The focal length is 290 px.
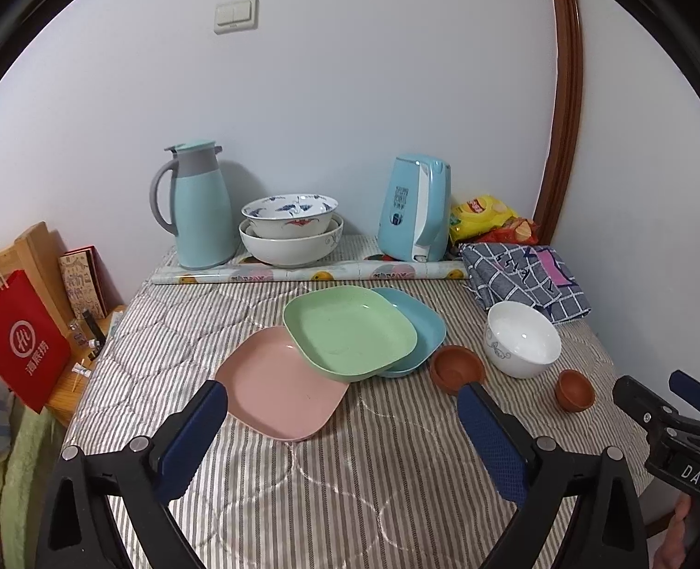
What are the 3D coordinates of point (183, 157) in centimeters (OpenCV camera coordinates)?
(-28.5, -22.7, 39.9)

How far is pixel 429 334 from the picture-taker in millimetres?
380

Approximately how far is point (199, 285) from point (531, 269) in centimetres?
63.6

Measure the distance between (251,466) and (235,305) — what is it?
0.26m

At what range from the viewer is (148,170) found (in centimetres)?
49.6

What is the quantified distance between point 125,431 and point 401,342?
35.9cm

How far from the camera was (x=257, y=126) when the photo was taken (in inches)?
19.79

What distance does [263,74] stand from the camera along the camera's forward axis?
0.44 meters

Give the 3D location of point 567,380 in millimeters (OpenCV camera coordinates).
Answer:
(317, 131, 304)

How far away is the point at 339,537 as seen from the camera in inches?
6.95

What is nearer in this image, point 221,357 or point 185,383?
point 185,383

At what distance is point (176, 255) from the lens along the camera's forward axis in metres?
0.55

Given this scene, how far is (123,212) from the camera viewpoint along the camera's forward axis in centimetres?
53.2

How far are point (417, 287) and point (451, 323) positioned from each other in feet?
0.33

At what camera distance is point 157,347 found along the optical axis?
0.34 meters

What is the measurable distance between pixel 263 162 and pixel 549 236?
0.78 metres

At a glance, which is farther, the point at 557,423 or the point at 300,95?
the point at 300,95

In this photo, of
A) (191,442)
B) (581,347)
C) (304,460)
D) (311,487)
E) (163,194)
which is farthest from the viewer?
(163,194)

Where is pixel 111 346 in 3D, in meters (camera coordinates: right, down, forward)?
(-0.380, 0.090, 0.326)

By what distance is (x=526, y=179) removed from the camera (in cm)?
63.3

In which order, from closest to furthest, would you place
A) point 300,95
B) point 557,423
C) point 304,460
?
point 304,460
point 557,423
point 300,95

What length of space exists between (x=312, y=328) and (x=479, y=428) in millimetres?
276

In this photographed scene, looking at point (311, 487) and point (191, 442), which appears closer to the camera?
point (191, 442)
